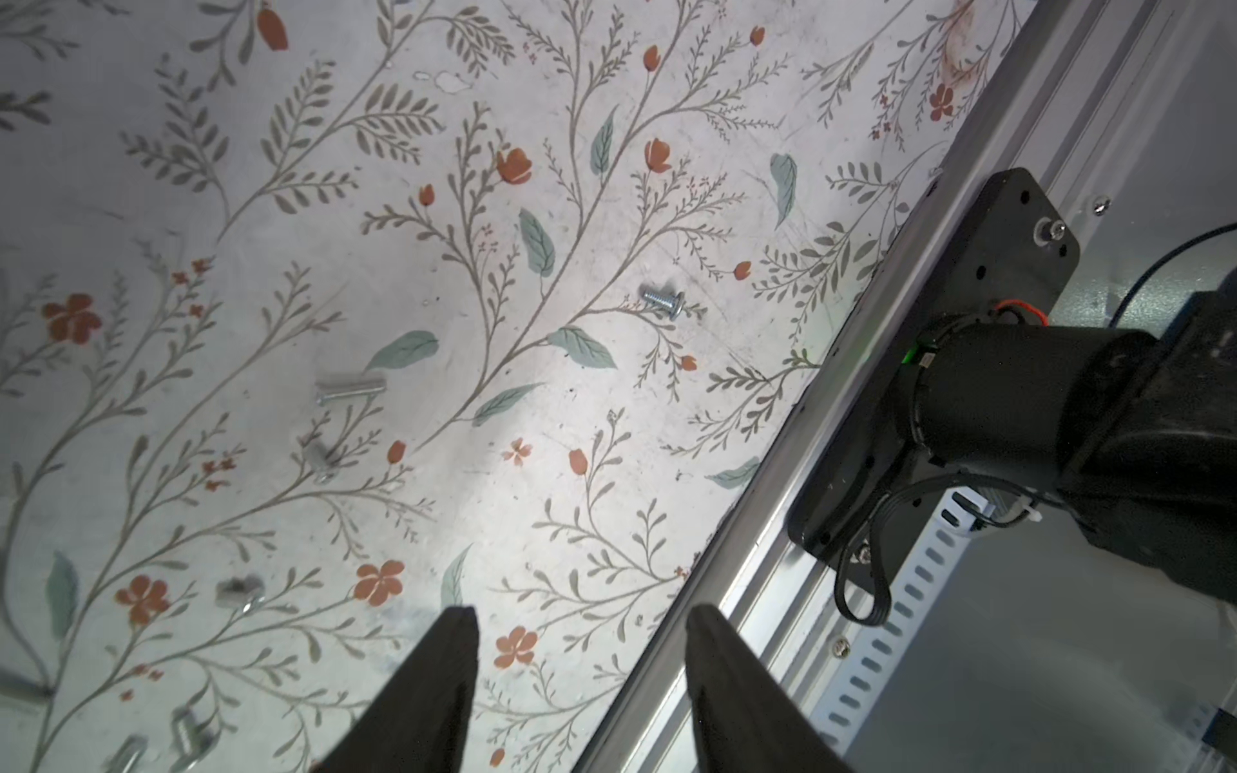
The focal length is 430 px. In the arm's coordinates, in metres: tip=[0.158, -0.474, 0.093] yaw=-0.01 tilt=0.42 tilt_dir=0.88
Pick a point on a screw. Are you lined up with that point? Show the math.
Screw: at (672, 301)
Where the gripper would land: (539, 492)
Offset right in the image ≈ 0.051 m
Offset up in the image ≈ 0.069 m
Image right, in the arm's axes = (cos(yaw), sin(yaw)) = (cos(-0.01), sin(-0.01)) = (1.000, -0.010)
Image up, in the arm's axes = (-sin(yaw), cos(yaw)) = (0.010, 1.000)
Move = offset right × image right + offset up × image up = 0.051 × (1.000, -0.010) + 0.069 × (0.010, 1.000) = (0.052, 0.068) m
Target = tip + move = (0.158, -0.474) + (0.052, 0.068) = (0.210, -0.406) m
Length of the move = √(0.052² + 0.068²) = 0.086 m
Lined up (within 0.02 m)? 0.086 ≥ 0.02, so no
